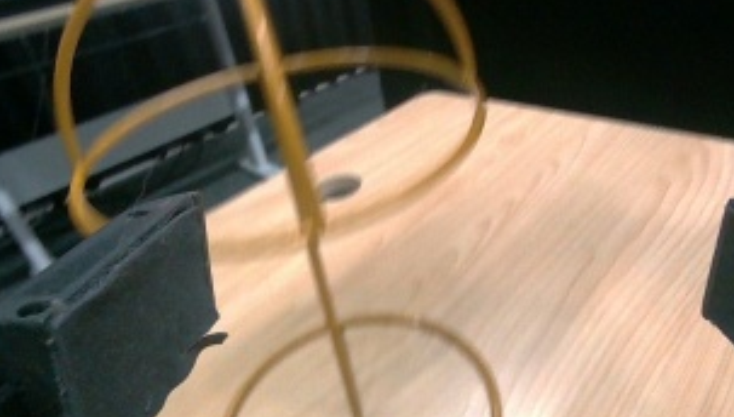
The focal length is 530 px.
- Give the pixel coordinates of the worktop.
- <623, 236>
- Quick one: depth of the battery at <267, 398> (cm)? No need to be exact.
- I can't tell, because I don't see any battery.
